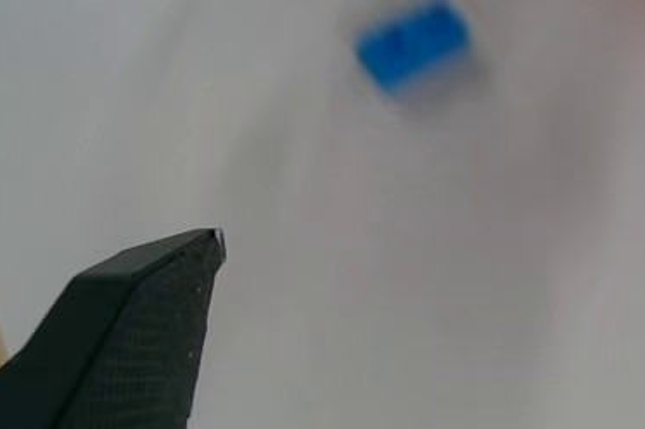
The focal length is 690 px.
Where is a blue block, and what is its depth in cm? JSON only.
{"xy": [414, 42], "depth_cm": 21.5}
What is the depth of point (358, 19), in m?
0.232
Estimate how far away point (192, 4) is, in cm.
23.0
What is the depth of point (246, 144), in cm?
22.0
